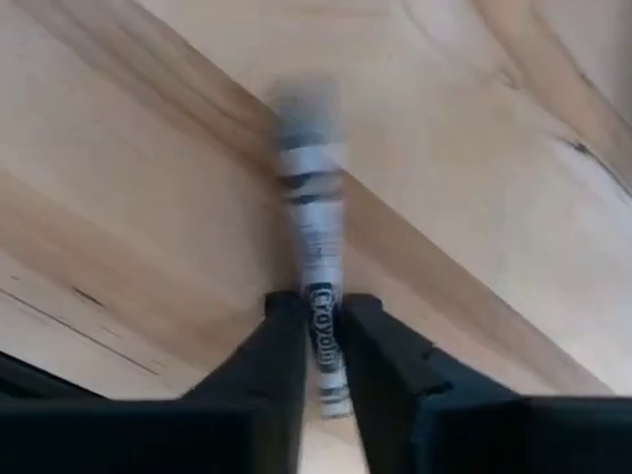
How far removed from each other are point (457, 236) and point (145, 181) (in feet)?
0.180

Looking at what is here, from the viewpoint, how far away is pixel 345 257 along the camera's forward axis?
0.081m

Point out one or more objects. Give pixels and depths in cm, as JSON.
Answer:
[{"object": "grey crayon", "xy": [312, 283], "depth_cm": 8.4}]

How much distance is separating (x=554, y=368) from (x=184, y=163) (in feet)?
0.307

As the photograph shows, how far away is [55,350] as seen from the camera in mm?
82

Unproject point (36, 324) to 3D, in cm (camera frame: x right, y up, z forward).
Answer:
(-5.6, -1.8, 8.2)

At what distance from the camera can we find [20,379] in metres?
0.087

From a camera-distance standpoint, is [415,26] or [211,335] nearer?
[415,26]

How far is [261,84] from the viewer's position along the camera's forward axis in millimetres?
64

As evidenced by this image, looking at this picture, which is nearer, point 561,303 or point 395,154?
point 395,154

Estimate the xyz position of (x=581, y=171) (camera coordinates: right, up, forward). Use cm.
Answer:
(4.8, 1.2, 8.0)

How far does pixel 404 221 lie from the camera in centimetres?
7.6

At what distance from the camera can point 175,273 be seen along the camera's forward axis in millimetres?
80

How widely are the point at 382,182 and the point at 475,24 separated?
0.089ft

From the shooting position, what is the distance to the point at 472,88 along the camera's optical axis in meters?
0.066

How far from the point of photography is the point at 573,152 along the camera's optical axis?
3.05 inches
